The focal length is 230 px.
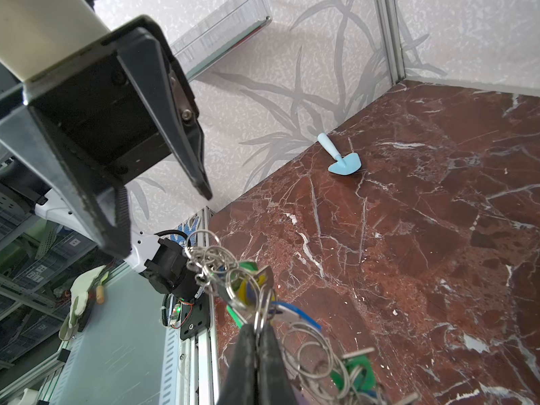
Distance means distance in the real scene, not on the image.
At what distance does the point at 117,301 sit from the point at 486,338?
825 mm

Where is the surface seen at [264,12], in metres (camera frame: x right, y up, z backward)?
(-0.014, 0.384, -0.497)

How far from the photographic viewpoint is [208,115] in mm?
656

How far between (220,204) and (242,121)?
277 millimetres

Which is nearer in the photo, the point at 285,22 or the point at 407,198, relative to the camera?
the point at 407,198

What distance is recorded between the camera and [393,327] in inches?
12.25

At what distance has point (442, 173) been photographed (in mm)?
427

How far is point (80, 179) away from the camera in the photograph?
99 millimetres

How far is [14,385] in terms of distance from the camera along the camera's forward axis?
607 mm

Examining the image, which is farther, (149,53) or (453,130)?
(453,130)

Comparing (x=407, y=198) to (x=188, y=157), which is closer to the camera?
(x=188, y=157)

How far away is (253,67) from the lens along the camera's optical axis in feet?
2.072

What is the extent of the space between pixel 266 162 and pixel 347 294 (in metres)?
0.506

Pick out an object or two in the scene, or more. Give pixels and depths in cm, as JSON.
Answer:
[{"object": "pale blue scraper", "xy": [343, 161], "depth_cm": 56.7}]

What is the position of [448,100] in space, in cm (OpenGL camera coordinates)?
(39.8, 21.5, -54.5)

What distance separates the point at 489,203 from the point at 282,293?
13.48 inches

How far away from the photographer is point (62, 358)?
1.957 feet

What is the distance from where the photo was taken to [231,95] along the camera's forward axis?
64.7cm
